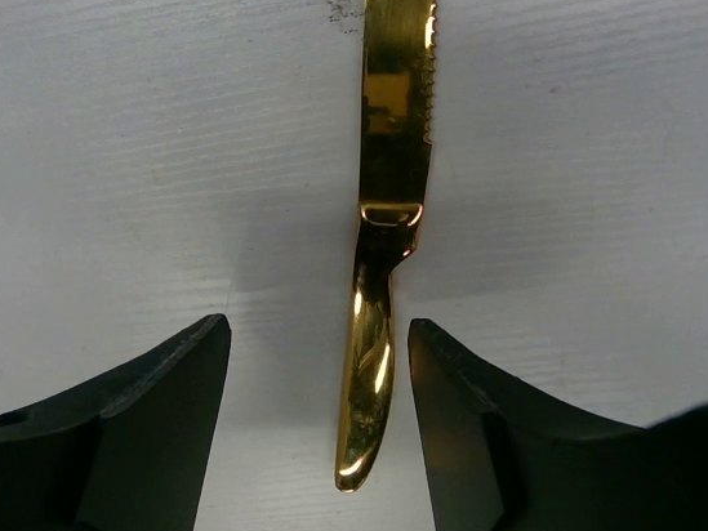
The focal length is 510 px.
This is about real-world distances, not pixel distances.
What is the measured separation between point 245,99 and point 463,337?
0.10 m

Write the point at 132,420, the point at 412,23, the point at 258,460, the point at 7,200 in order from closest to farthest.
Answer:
the point at 132,420
the point at 412,23
the point at 7,200
the point at 258,460

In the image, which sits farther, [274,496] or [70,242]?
[274,496]

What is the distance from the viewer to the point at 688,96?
0.13 metres

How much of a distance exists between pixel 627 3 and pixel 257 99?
9.5 centimetres

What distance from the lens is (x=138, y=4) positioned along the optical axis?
124 mm

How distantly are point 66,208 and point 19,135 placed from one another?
2.3 cm

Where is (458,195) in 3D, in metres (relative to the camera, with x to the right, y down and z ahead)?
(0.030, -0.020, 0.145)

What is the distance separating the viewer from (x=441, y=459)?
106mm

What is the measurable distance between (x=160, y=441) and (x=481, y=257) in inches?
4.05

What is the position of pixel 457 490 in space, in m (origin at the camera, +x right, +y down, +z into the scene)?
(0.019, 0.041, 0.092)

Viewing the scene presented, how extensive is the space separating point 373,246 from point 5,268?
11.7 cm

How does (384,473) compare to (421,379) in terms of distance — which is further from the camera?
(384,473)

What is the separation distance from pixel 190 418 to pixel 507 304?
3.97 inches

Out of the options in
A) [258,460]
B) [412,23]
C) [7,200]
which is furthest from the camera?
[258,460]

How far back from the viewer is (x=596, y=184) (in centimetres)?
14.4

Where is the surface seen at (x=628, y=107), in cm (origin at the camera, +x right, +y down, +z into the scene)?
(7.3, -4.2, 13.5)

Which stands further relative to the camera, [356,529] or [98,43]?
[356,529]

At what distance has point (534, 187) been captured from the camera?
0.14 meters

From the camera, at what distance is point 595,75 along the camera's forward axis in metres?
0.13

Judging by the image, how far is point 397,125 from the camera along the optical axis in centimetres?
13.6

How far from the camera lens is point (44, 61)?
0.425 feet

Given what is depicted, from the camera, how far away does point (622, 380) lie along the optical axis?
17.3cm
